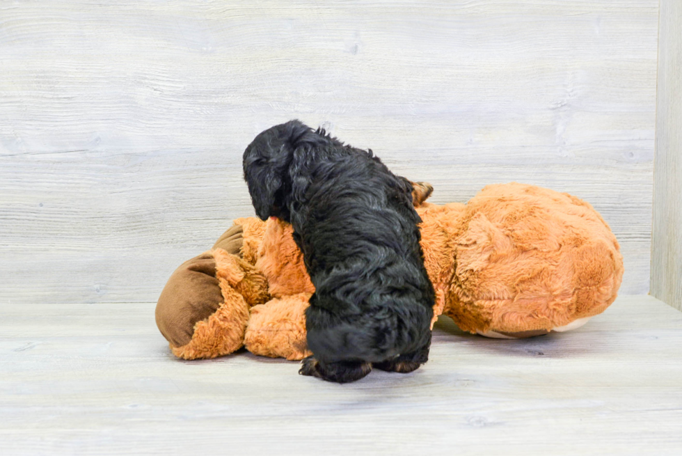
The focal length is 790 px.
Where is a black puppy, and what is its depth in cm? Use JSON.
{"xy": [348, 250], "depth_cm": 71.2}
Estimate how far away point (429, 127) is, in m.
0.996
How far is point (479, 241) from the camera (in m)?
0.837
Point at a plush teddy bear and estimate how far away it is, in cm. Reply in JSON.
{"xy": [462, 256], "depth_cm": 84.4}
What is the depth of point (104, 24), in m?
0.978
